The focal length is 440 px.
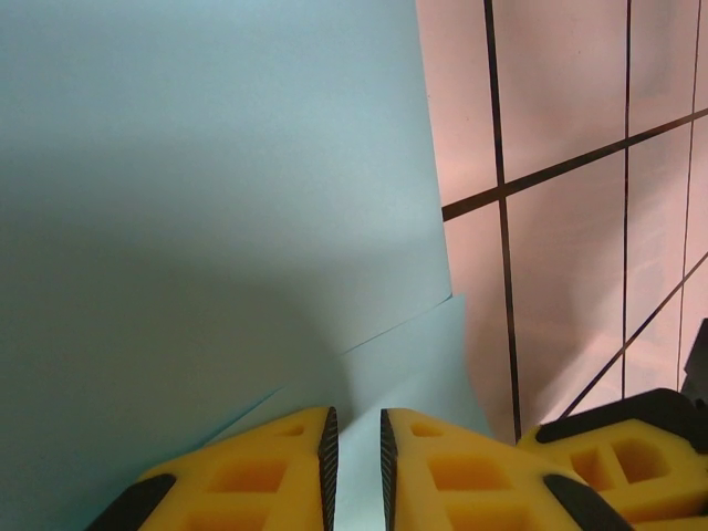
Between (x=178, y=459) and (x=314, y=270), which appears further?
(x=314, y=270)

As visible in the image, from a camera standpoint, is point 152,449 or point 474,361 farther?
point 474,361

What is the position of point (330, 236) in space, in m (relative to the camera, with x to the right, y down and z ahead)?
(-0.004, -0.007, 0.091)

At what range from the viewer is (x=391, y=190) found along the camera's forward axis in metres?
0.100

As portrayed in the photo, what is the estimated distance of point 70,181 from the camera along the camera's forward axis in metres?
0.060

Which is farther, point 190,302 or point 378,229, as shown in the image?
point 378,229

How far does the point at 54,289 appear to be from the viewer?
61 millimetres

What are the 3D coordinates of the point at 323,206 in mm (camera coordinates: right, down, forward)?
(-6, -12, 88)

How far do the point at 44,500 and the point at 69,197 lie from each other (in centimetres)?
4.4

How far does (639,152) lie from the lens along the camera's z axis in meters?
0.199

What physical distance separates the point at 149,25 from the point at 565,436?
0.440ft

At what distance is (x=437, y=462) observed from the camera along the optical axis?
2.73 inches

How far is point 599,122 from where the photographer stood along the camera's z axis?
0.168 meters

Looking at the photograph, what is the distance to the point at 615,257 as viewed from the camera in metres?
0.196

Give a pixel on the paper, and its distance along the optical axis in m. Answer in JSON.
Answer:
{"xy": [211, 188], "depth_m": 0.073}

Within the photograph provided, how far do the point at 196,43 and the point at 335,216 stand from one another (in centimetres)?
3.9

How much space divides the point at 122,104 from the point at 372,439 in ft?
0.286

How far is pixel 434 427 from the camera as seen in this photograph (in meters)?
0.080
